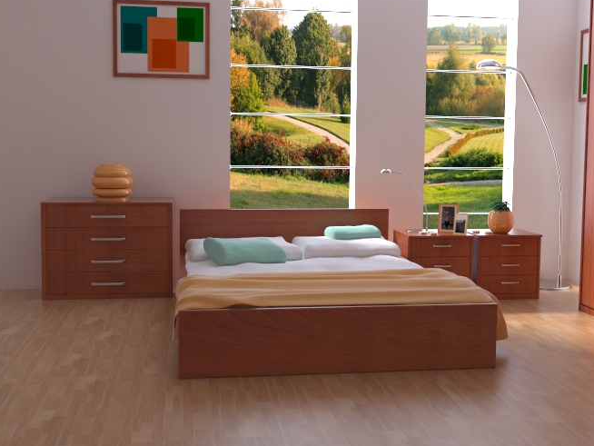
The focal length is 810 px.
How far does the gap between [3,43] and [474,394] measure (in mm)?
3850

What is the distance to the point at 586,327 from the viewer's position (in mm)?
4490

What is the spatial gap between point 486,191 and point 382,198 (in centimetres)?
232

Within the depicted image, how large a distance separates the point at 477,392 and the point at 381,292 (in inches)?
25.5

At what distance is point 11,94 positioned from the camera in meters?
5.37

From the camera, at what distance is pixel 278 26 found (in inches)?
301

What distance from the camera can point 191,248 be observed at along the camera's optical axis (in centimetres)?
494

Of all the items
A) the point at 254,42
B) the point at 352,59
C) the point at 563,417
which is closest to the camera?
the point at 563,417

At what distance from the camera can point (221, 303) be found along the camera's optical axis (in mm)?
3522

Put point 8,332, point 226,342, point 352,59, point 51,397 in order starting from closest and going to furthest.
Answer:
point 51,397, point 226,342, point 8,332, point 352,59

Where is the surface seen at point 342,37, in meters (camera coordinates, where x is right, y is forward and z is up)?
(0.44, 7.71, 1.78)

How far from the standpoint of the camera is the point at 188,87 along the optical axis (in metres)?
5.53

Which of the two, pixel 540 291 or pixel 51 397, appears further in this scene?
pixel 540 291

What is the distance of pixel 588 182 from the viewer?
4.82 meters

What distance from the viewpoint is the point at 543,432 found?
9.36 ft

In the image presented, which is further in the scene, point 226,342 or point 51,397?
point 226,342

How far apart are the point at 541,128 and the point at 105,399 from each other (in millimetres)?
3986

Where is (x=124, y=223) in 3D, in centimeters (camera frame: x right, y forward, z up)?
(-110, 516, 0)

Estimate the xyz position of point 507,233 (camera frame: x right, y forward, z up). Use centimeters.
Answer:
(139, 528, -7)

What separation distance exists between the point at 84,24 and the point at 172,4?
0.60 m

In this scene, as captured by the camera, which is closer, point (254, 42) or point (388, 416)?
point (388, 416)

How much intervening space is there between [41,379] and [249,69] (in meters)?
4.72

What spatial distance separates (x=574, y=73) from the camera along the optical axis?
19.4 ft
